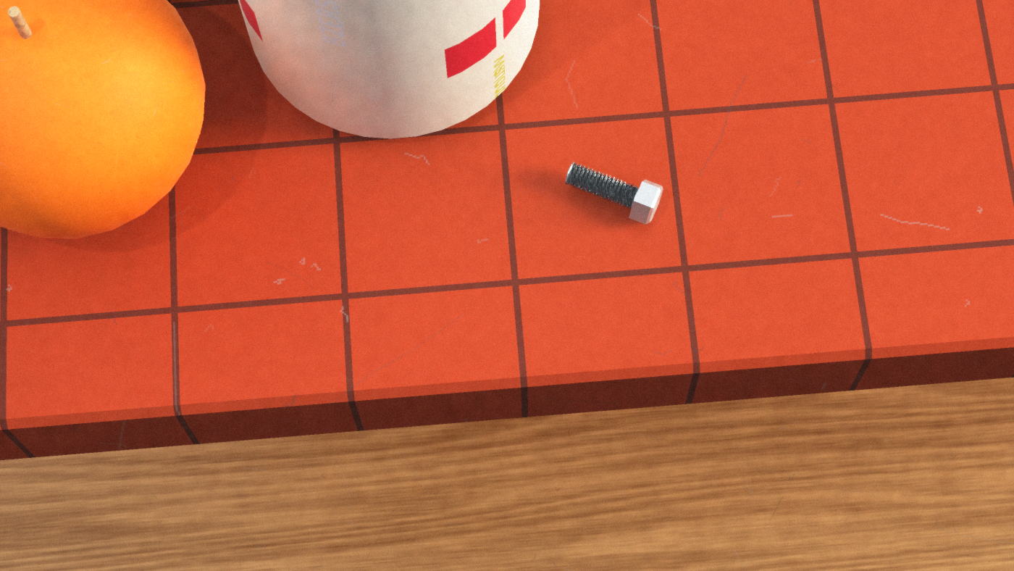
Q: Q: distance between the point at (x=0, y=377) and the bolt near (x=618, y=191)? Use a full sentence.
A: A string stretched from the point at (x=0, y=377) to the bolt near (x=618, y=191) would measure 15 cm.
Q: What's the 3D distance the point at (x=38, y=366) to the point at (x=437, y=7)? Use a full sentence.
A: The straight-line distance between the point at (x=38, y=366) and the point at (x=437, y=7) is 13 cm.
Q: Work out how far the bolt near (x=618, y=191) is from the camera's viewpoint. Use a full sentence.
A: Seen from the camera, the bolt near (x=618, y=191) lies at a depth of 45 cm.
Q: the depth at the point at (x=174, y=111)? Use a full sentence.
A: The z-distance from the camera to the point at (x=174, y=111) is 42 cm.
